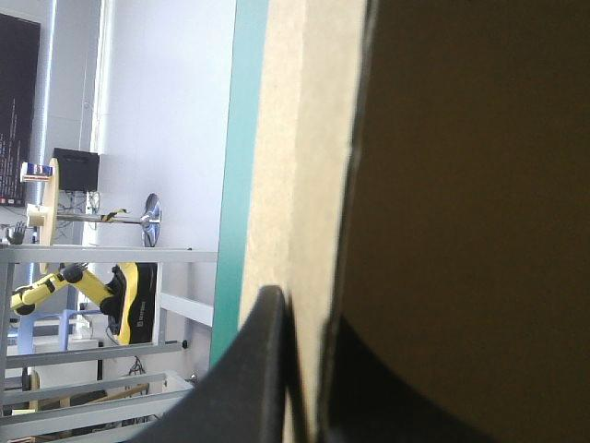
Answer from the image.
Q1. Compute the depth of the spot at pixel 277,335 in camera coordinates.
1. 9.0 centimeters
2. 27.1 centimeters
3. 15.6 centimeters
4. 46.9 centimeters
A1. 1

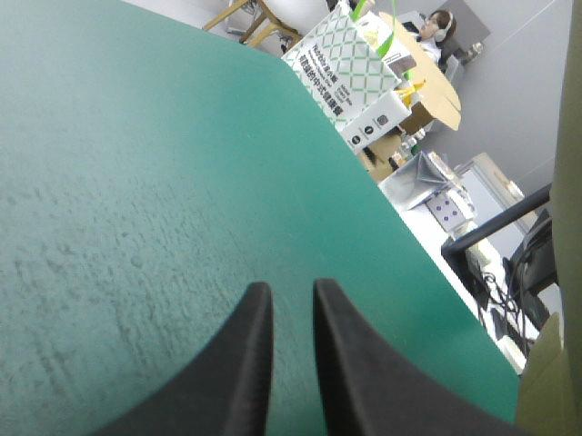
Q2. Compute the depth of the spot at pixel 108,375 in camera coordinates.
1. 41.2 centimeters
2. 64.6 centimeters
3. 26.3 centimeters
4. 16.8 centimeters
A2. 3

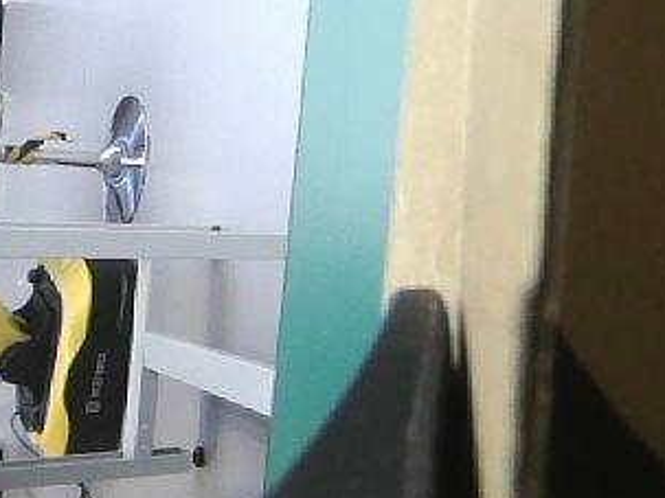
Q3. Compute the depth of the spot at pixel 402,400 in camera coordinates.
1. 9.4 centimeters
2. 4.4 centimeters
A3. 1

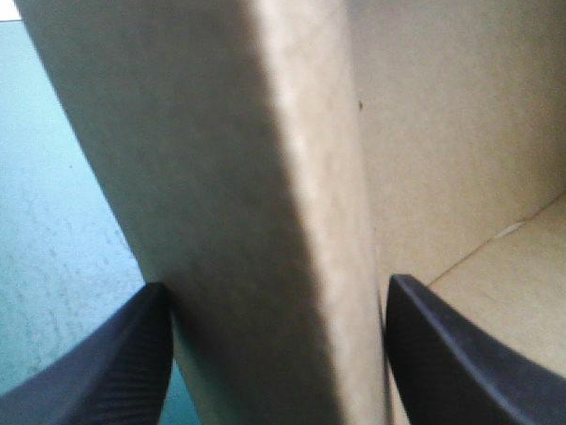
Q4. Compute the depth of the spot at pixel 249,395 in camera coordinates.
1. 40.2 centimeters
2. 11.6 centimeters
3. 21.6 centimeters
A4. 2

